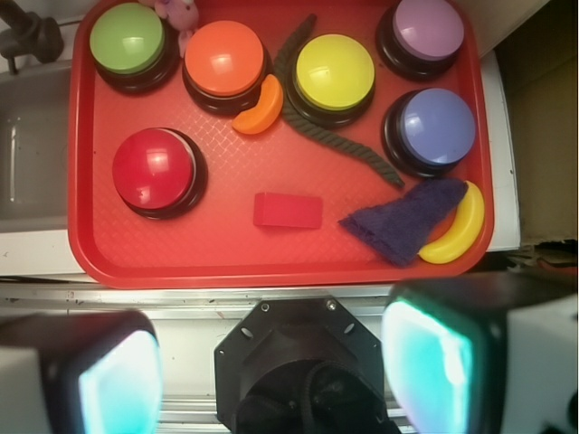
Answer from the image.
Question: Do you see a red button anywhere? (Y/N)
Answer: Y.

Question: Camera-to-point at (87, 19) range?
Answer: It's roughly 28.1 cm from the lens.

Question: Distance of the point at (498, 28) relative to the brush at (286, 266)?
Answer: I'd need a view that shows the brush, and this one doesn't.

